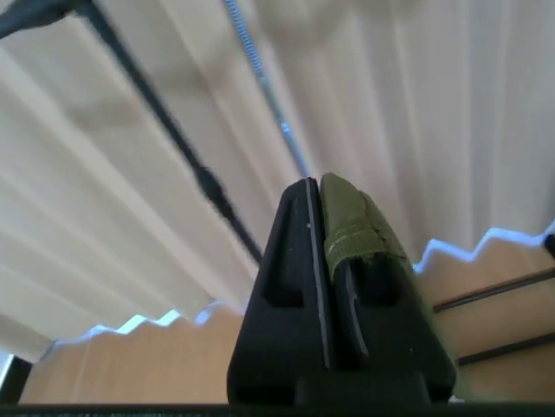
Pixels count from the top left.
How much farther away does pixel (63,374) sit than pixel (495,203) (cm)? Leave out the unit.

42.9

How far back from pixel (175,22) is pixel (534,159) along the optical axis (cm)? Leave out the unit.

24.1

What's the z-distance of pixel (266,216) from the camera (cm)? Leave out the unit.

104.3

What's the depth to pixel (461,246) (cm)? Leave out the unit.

114.5

